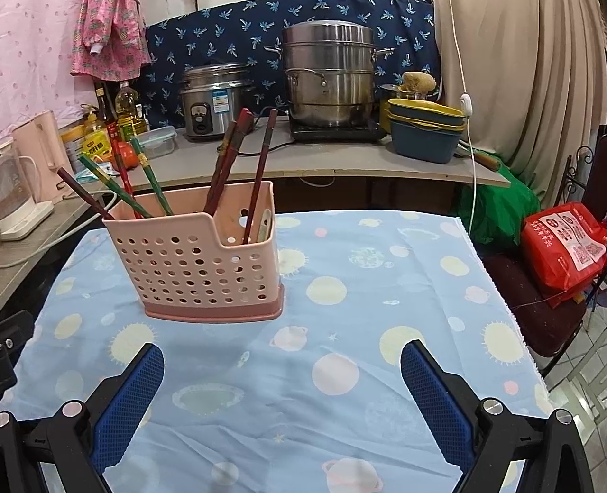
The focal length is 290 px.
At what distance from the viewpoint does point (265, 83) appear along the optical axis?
1.05m

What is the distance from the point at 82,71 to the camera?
0.70 meters

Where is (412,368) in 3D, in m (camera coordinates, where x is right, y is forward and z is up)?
(0.042, 0.098, -0.045)

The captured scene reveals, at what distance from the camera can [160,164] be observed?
75.7 cm

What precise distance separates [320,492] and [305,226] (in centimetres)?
39.4

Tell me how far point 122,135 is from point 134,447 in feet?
3.42

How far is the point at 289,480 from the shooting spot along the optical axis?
0.602ft

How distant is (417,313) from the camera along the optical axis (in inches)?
13.02

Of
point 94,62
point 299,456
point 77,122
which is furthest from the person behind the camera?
point 77,122

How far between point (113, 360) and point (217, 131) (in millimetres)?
783

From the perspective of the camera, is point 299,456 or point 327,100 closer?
point 299,456

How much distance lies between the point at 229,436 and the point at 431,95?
1077 mm

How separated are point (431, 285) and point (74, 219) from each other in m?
0.68

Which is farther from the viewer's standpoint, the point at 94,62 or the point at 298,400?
the point at 94,62

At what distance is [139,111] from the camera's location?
2.950 ft

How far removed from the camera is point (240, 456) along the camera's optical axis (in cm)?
20.1

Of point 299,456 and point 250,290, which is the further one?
point 250,290

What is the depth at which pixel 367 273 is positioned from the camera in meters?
0.39

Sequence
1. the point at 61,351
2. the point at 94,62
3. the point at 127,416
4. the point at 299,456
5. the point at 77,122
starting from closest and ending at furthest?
the point at 127,416, the point at 299,456, the point at 61,351, the point at 94,62, the point at 77,122

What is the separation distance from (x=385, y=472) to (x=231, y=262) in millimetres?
246

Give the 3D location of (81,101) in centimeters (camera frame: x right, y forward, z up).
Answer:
(-86.1, 81.3, 60.1)

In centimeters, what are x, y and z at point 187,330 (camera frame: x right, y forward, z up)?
(-13.8, 32.1, -10.0)

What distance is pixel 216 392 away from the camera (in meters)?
0.25
